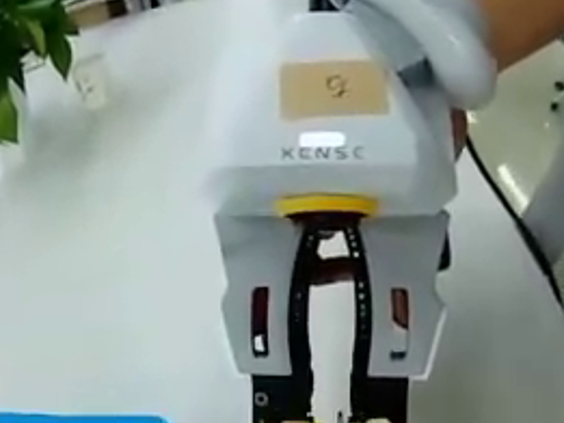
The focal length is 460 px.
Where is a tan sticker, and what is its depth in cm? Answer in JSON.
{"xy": [331, 87], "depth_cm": 10.3}
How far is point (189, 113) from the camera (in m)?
0.592
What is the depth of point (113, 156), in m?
0.518
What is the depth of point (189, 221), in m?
0.395
